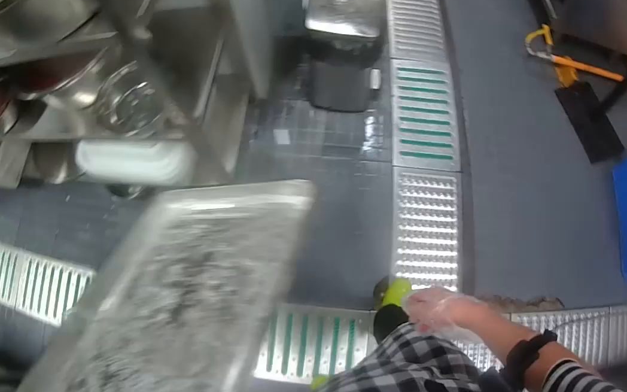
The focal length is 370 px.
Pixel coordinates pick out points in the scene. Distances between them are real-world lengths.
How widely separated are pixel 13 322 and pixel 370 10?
1975 mm

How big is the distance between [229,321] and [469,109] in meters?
1.44

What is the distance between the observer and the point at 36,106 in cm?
100.1

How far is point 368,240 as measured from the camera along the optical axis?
1372 millimetres

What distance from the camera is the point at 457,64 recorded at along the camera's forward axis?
5.165ft

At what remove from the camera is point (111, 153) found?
1004 millimetres

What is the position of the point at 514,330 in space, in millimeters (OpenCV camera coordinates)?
(251, 169, 387)

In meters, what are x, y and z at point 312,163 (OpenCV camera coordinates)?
(-0.003, -0.131, 1.469)

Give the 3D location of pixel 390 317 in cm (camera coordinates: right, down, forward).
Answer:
(23.1, 36.2, 104.2)

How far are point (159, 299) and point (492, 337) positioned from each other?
51.5cm

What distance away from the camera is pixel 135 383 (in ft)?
1.43

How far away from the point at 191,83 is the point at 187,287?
39.10 inches

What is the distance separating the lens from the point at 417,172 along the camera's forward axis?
143.8 cm

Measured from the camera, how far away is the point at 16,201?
1373 millimetres

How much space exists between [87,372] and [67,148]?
4.273ft

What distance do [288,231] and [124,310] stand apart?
325 millimetres

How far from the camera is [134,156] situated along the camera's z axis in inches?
39.77

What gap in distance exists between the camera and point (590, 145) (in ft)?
4.38
